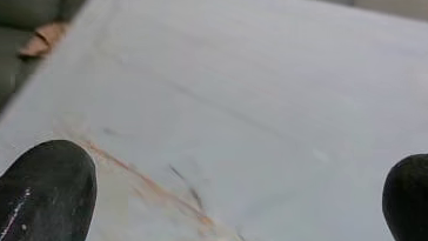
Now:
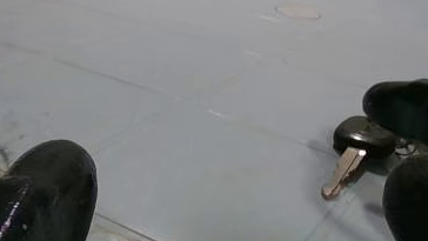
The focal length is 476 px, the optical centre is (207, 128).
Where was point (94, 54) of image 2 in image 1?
[251, 105]
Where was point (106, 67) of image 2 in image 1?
[264, 119]
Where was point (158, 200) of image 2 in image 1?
out of view
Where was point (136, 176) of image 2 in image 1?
[316, 236]
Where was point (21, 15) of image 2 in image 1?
[178, 57]
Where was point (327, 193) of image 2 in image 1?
out of view
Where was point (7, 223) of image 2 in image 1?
on the gripper
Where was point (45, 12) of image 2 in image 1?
[197, 56]
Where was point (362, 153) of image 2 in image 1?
out of view
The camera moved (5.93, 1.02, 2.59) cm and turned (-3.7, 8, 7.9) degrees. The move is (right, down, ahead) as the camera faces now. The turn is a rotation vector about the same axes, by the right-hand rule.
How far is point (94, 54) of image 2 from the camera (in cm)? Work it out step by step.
Match in image 1: (251, 105)
Lens distortion: small
With the camera's turn undone = (251, 105) rotated by (3.7, -8, -7.9) degrees = (179, 73)
Disparity in x = 179 − 94 = 85 px
Pixels from centre = 179 − 207 = -28 px
Depth = (focal length × move right − pixels from centre × move ahead) ÷ disparity = (476 × 5.93 − (-28) × 2.59) ÷ 85 = (2822.68 − (-72.52)) ÷ 85 = 2895.2 ÷ 85 = 34.1 cm
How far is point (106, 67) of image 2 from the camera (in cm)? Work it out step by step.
Match in image 1: (264, 119)
Lens distortion: small
With the camera's turn undone = (264, 119) rotated by (3.7, -8, -7.9) degrees = (194, 85)
Disparity in x = 194 − 106 = 88 px
Pixels from centre = 194 − 207 = -13 px
Depth = (focal length × move right − pixels from centre × move ahead) ÷ disparity = (476 × 5.93 − (-13) × 2.59) ÷ 88 = (2822.68 − (-33.67)) ÷ 88 = 2856.35 ÷ 88 = 32.5 cm
